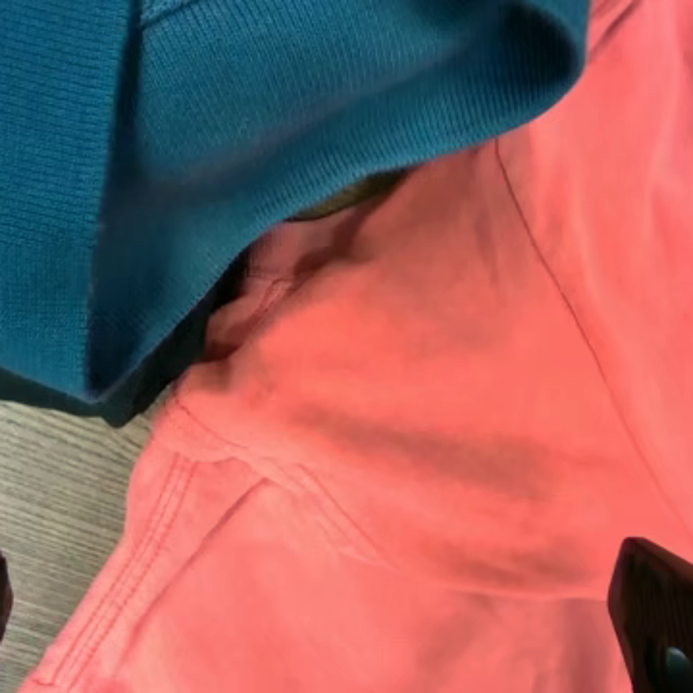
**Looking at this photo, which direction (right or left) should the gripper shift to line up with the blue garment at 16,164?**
Left.

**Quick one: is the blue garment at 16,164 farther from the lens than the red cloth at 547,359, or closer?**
Closer.

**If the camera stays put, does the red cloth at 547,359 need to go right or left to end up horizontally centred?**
Left.

